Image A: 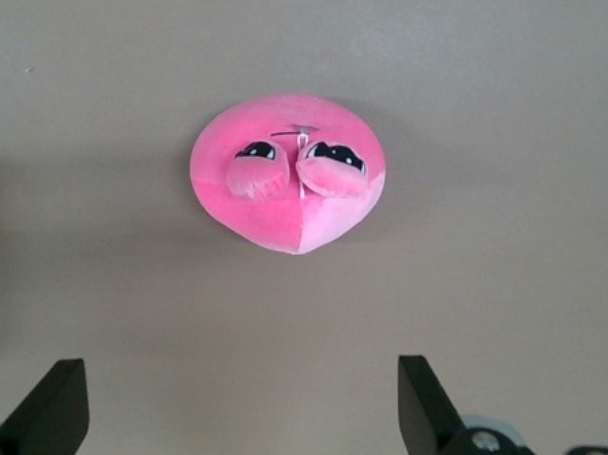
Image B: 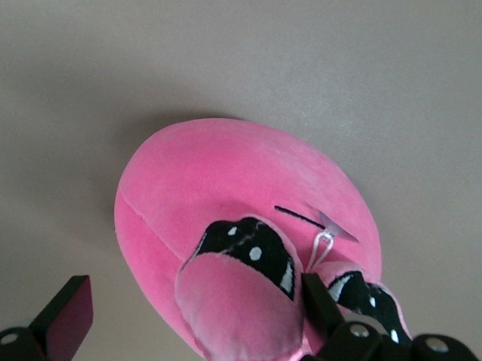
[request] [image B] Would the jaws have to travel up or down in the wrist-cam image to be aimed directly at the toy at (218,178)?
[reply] up
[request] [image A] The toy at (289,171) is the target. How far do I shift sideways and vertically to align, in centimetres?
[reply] right by 2.3; up by 3.2
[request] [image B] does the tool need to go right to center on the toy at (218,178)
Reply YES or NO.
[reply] YES
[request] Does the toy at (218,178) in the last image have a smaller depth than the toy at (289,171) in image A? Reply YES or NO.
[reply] YES
